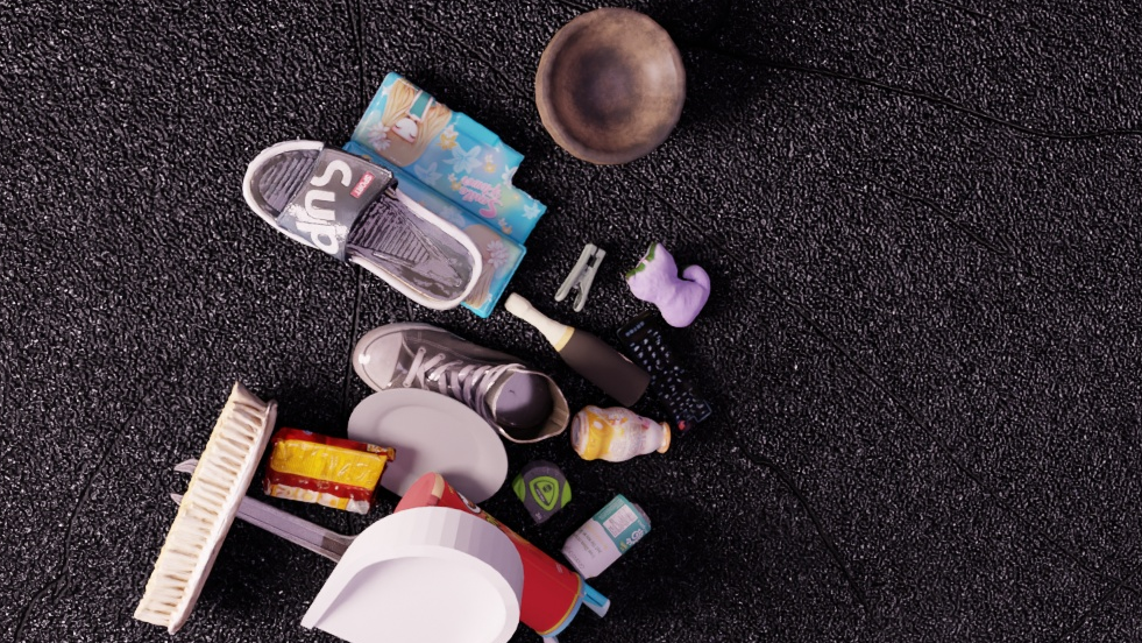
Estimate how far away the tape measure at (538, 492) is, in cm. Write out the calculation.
Edges: (526, 465), (559, 511)
Real size ≈ 6.5 cm
Size in the image = √((559 − 526)² + (511 − 465)²) = 57 px
Focal length ≈ 1070 px
Depth = focal length × real size ÷ size in the image = 1070 × 6.5 ÷ 57 = 122.0 cm
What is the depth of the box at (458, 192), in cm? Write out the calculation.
Edges: (382, 81), (520, 264)
Real size ≈ 24.8 cm
Size in the image = √((520 − 382)² + (264 − 81)²) = 229 px
Depth = focal length × real size ÷ size in the image = 1070 × 24.8 ÷ 229 = 115.9 cm
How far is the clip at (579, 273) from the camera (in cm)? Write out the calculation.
Edges: (604, 250), (573, 310)
Real size ≈ 7.7 cm
Size in the image = √((604 − 573)² + (310 − 250)²) = 68 px
Depth = focal length × real size ÷ size in the image = 1070 × 7.7 ÷ 68 = 121.2 cm
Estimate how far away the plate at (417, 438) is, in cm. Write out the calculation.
Edges: (348, 436), (501, 437)
Real size ≈ 16.4 cm
Size in the image = √((501 − 348)² + (437 − 436)²) = 153 px
Depth = focal length × real size ÷ size in the image = 1070 × 16.4 ÷ 153 = 114.7 cm
